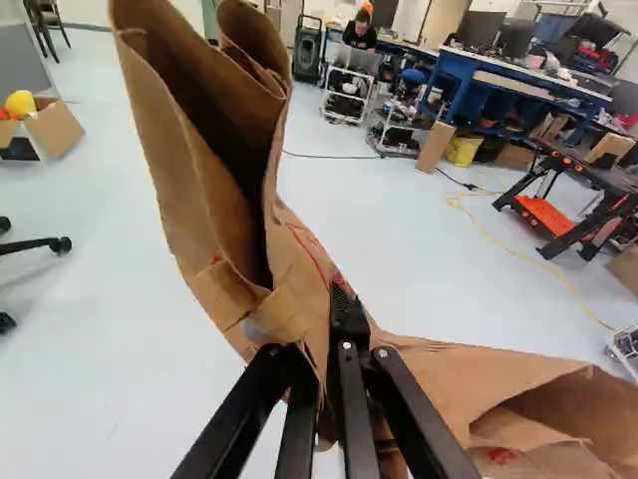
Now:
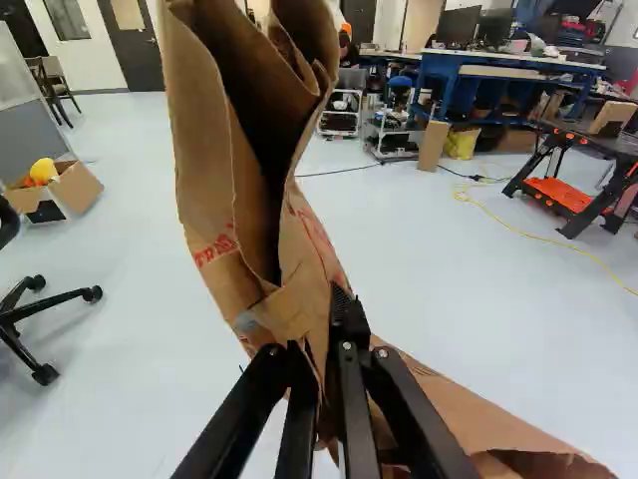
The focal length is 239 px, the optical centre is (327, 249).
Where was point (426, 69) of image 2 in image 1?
[440, 67]
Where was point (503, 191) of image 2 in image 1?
[493, 203]
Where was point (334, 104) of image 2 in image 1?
[343, 86]
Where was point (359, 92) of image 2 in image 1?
[370, 78]
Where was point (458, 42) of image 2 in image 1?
[477, 46]
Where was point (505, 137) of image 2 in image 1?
[505, 151]
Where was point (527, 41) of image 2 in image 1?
[543, 58]
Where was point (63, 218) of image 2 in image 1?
[36, 158]
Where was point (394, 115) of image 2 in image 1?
[401, 109]
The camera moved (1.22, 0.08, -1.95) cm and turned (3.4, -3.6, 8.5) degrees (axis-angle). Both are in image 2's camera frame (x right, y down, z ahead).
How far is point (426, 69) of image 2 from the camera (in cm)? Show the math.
In image 1: (440, 67)
Lens distortion: small
Corrected for the turn = (440, 67) rotated by (-3.4, 3.6, -8.5) degrees = (426, 69)
Parallax in x = 426 − 426 = 0 px, too small to triangulate
Estimated depth ≈ 273.9 cm
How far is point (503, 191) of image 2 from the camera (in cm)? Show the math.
In image 1: (493, 203)
Lens distortion: small
Corrected for the turn = (493, 203) rotated by (-3.4, 3.6, -8.5) degrees = (506, 190)
Parallax in x = 506 − 503 = 3 px, too small to triangulate
Estimated depth ≈ 229.0 cm
